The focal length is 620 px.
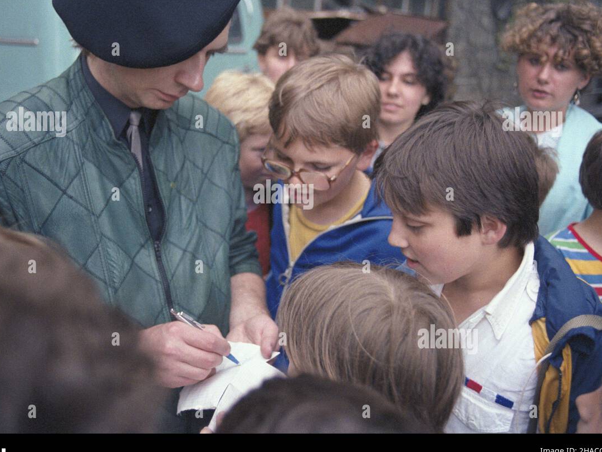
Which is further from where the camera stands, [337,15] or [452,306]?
[337,15]

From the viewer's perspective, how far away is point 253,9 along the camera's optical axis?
5501 mm

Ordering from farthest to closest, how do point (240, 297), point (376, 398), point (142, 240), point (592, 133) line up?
point (592, 133), point (240, 297), point (142, 240), point (376, 398)

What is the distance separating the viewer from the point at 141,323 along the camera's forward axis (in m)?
1.58

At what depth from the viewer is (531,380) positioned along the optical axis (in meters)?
1.56

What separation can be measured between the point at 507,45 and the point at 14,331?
106 inches

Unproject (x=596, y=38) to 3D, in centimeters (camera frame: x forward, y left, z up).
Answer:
(268, -126, 80)

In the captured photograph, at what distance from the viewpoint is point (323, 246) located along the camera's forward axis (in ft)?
7.01

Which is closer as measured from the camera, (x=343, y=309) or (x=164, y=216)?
(x=343, y=309)

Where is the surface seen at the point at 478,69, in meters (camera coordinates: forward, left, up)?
(4.13, -1.17, 1.04)

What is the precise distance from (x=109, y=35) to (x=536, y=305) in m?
1.25

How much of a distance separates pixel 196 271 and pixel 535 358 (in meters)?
0.90

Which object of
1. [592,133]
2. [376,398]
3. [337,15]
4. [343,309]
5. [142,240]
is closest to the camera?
[376,398]

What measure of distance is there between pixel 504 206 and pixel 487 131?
0.21 meters

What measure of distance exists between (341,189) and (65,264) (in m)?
1.50

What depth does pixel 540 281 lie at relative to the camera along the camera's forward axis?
5.41ft

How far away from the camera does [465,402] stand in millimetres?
1613

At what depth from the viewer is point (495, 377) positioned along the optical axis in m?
1.59

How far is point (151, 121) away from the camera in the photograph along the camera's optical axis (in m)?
1.73

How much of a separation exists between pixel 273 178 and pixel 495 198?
1219 millimetres

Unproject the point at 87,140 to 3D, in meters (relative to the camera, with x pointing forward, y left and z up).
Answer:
(1.55, 0.54, 0.22)

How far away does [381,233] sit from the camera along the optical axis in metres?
2.07

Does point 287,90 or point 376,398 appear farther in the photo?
point 287,90
